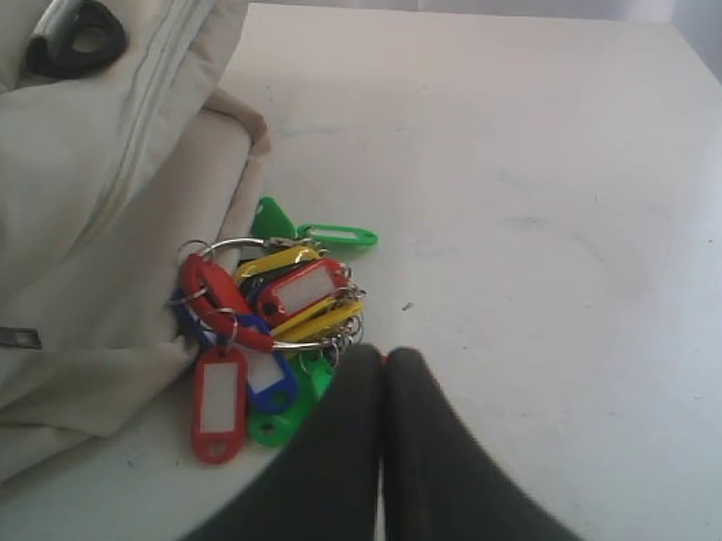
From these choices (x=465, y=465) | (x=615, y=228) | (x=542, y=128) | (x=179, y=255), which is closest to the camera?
(x=465, y=465)

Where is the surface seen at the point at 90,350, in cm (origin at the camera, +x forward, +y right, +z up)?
(28.3, -11.0, -3.2)

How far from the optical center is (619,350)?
0.33 m

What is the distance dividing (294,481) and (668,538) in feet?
0.77

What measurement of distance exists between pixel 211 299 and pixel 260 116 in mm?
167

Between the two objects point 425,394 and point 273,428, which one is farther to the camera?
point 273,428

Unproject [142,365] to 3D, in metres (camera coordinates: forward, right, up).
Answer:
(0.286, -0.090, -0.039)

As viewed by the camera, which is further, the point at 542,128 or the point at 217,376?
the point at 542,128

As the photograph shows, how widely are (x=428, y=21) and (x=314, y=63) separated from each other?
0.15 m

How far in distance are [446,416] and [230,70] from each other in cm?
52.2

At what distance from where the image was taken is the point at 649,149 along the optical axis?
0.47 meters

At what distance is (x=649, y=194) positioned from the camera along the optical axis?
0.43 meters

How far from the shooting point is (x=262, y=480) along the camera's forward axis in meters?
0.08

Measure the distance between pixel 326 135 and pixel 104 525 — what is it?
0.983 ft

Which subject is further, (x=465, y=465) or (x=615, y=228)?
(x=615, y=228)

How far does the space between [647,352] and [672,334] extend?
20 millimetres

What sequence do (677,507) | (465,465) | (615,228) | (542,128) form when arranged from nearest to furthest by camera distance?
(465,465), (677,507), (615,228), (542,128)

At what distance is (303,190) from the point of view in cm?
43.2

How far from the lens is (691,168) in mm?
454

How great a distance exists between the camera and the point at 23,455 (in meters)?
0.27

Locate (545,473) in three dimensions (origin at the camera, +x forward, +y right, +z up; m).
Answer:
(0.282, 0.076, -0.083)

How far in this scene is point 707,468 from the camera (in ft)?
0.93

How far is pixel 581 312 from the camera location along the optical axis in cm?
35.0
